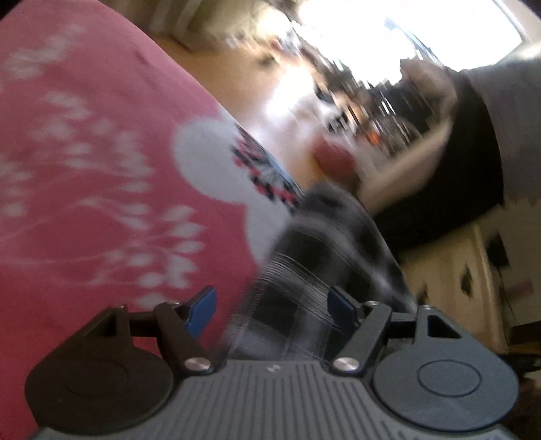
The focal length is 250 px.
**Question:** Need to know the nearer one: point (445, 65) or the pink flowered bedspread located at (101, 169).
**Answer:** I'd say the pink flowered bedspread located at (101, 169).

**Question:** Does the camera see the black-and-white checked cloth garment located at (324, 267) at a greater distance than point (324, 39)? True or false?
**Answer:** false

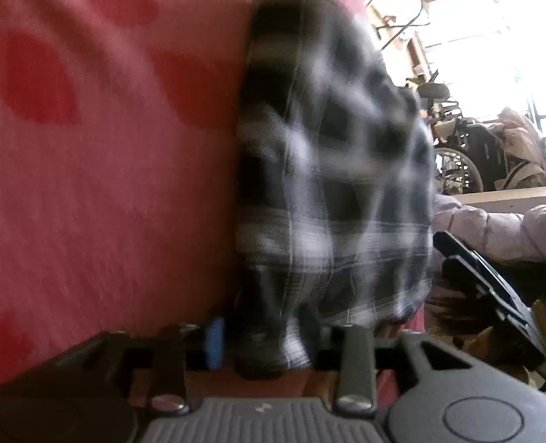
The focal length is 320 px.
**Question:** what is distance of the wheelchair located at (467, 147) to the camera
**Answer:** I'd say 145.3 centimeters.

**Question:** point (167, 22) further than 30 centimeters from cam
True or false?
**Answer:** false

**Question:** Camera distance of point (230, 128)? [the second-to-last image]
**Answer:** Somewhere near 24.3 centimeters.

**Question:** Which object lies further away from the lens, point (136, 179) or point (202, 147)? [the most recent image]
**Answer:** My answer is point (202, 147).

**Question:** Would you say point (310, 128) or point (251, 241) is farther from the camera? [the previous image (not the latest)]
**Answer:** Point (310, 128) lies farther out.

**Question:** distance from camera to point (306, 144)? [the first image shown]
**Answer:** Roughly 139.8 centimeters.

